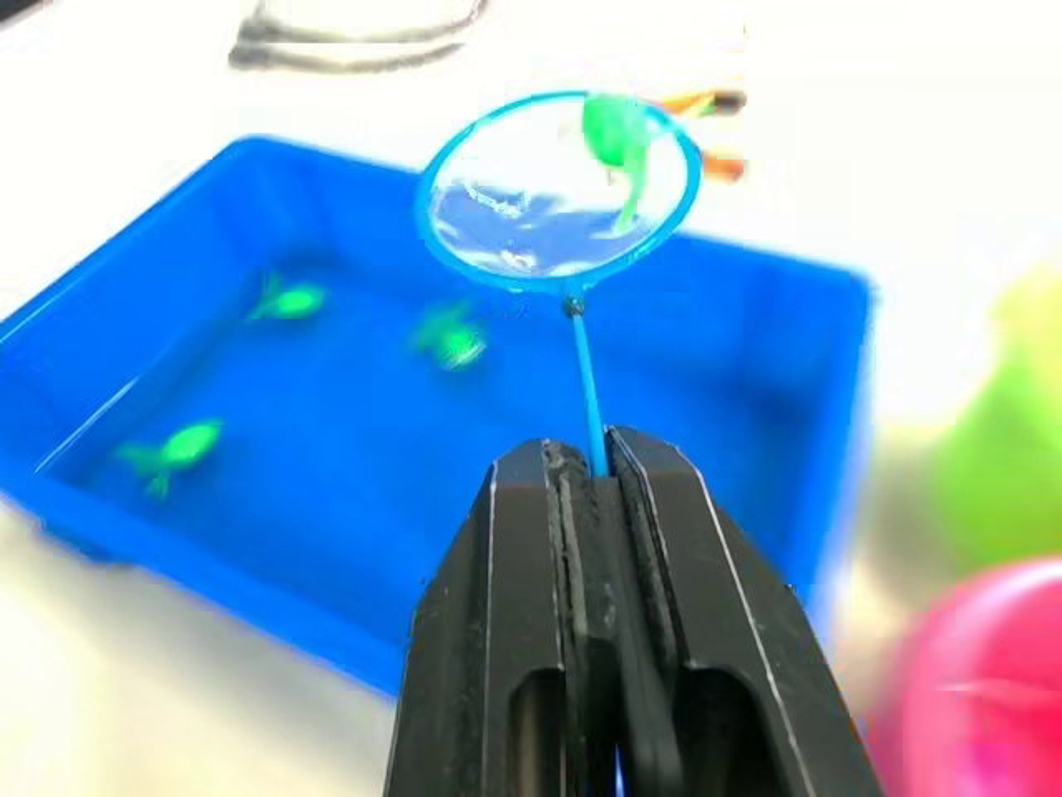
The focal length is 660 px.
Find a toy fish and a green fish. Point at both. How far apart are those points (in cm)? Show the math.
Toy fish: at (618, 136), depth ~ 18.1 cm
Green fish: at (296, 303), depth ~ 31.7 cm
Offset in the image plane ~ 14.1 cm
Depth offset = 31.7 - 18.1 = 13.6 cm
Distance = sqrt(offset in the image plane**2 + depth offset**2) = sqrt(14.1**2 + 13.6**2) = 19.6 cm
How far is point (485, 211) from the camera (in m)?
0.183
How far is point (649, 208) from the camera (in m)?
0.177
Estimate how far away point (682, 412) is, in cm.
26.2
